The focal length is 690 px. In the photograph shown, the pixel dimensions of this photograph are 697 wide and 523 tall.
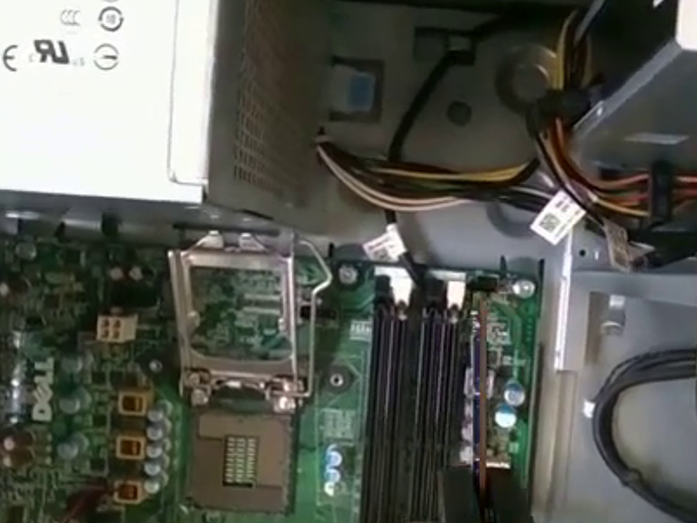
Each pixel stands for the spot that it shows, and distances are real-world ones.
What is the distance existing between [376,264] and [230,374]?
0.073m

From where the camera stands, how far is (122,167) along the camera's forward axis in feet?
0.475

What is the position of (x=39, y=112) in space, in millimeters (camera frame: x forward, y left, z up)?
(147, 61, 30)

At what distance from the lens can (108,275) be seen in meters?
0.292

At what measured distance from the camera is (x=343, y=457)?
28.1 cm

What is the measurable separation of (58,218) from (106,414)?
0.276 feet

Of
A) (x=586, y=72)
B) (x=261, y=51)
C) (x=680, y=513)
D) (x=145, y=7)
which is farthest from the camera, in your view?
(x=680, y=513)

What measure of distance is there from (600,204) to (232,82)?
149 mm

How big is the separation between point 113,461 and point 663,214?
0.239m

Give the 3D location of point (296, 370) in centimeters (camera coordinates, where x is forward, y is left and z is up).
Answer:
(27.6, 2.0, -4.4)

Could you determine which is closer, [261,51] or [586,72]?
[261,51]

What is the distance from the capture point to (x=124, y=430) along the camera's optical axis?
0.290 metres

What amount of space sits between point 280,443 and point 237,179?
150mm

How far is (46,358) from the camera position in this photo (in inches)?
11.63

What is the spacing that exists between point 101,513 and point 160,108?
21.1cm

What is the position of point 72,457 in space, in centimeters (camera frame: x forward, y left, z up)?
(28.5, 11.0, -7.9)

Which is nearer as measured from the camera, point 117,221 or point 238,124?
point 238,124

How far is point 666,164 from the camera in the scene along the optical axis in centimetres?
24.6

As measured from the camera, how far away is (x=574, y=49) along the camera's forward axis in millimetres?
241

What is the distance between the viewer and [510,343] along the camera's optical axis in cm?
27.4

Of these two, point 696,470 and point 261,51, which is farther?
point 696,470

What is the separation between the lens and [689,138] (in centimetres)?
20.8

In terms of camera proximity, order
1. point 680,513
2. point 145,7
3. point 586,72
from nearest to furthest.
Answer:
point 145,7, point 586,72, point 680,513
